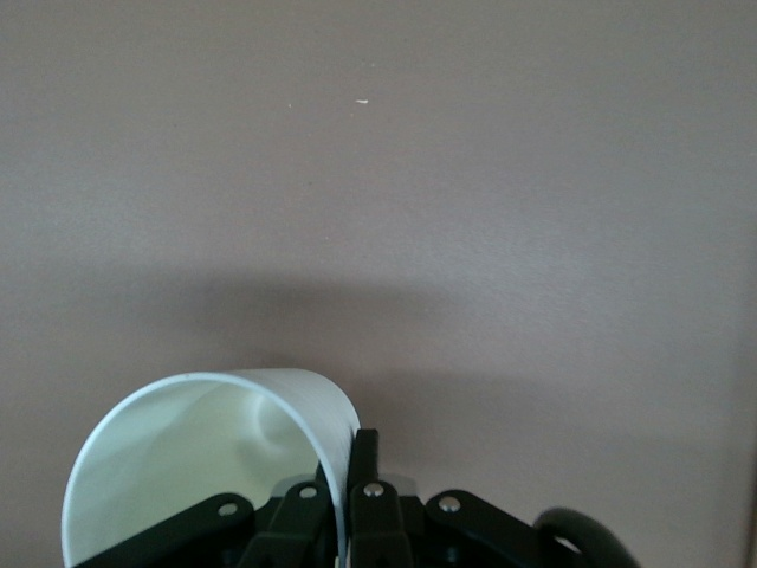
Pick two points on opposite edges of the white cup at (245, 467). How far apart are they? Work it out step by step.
Real size ≈ 7.3 cm
Edge pixels: (73, 469), (347, 467)
Apparent size = sqrt((347 - 73)^2 + (469 - 467)^2) = 274 px
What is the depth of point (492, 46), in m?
0.237
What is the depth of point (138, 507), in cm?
14.0
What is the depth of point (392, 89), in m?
0.241
